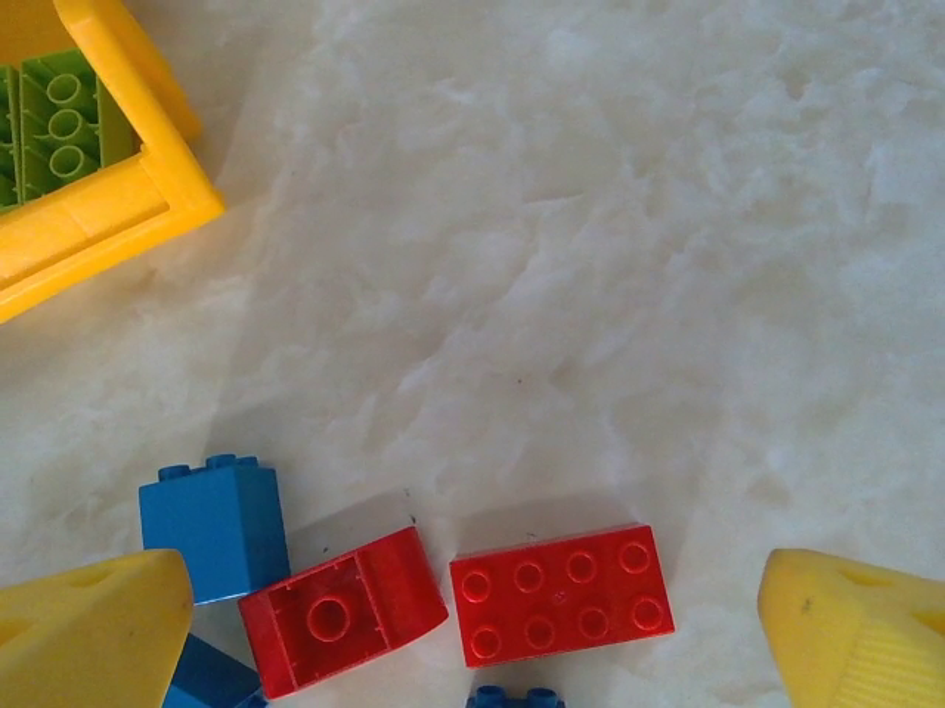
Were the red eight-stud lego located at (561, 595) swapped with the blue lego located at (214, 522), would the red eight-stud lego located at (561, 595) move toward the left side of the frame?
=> yes
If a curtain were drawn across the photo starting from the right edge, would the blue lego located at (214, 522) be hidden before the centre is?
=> no
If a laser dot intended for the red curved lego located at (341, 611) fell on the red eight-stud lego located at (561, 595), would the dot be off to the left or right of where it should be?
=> right
